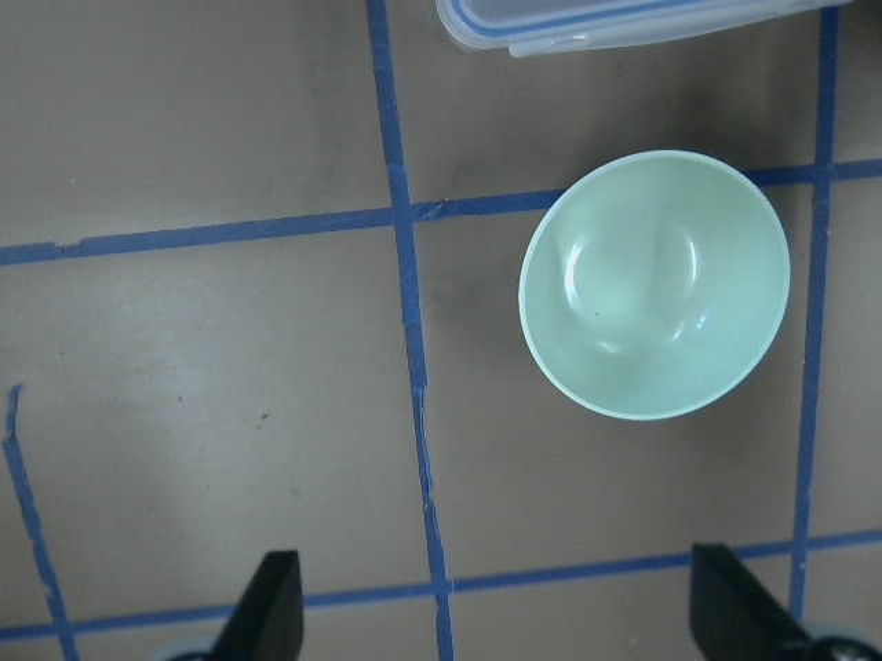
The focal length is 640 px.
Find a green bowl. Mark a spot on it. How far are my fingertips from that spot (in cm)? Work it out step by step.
Where the fingertips would meet: pixel (490, 561), depth ~ 16.0 cm
Green bowl: pixel (655, 284), depth ~ 36.8 cm
Forward = object depth - fingertip depth = 36.8 - 16.0 = 20.8 cm
Right of the fingertips ~ 10.9 cm
Down from the fingertips ~ -8.4 cm
Straight-line distance = sqrt(forward**2 + right**2 + down**2) = sqrt(20.8**2 + 10.9**2 + (-8.4)**2) = 24.9 cm
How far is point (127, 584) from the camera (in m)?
0.41
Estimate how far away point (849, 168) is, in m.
0.36
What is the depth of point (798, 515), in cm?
41.9
